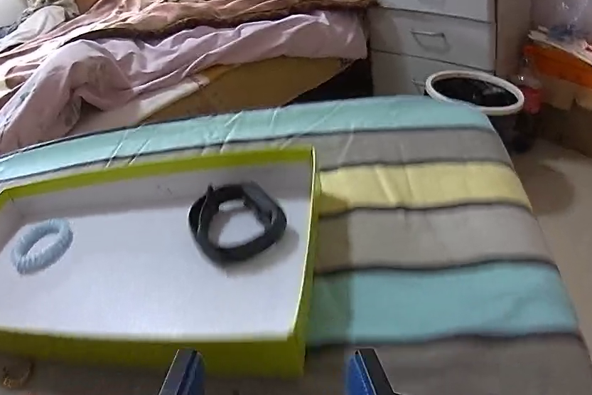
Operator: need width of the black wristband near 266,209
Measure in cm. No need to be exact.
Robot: about 5 centimetres
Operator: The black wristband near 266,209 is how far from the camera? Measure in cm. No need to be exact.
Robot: about 27 centimetres
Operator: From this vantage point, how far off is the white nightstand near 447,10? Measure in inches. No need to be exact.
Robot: about 37 inches
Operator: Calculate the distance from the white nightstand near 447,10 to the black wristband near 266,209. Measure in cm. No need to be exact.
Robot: about 99 centimetres
